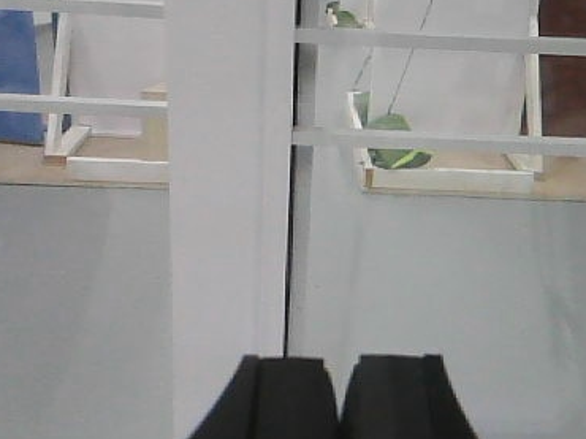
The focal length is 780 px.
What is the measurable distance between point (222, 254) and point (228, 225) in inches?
0.81

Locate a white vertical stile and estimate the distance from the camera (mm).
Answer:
(228,121), 472 mm

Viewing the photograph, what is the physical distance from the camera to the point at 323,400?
4.11 inches

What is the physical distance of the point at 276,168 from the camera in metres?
0.486

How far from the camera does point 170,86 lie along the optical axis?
46.3 cm

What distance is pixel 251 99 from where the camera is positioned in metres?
0.468

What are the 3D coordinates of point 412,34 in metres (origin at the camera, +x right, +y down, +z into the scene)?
(0.078, -0.122, 0.510)

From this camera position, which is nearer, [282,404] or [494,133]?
[282,404]

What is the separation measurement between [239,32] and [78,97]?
0.146 meters

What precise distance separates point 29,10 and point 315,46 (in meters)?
0.186

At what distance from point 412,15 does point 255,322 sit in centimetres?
22.9

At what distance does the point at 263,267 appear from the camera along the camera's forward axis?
511 mm

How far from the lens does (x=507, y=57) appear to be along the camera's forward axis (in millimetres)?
494

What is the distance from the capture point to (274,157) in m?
0.483

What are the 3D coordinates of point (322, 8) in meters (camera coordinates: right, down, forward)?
(0.018, -0.135, 0.498)

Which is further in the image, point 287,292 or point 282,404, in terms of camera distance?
point 287,292

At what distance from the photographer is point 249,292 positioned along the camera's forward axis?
519 mm
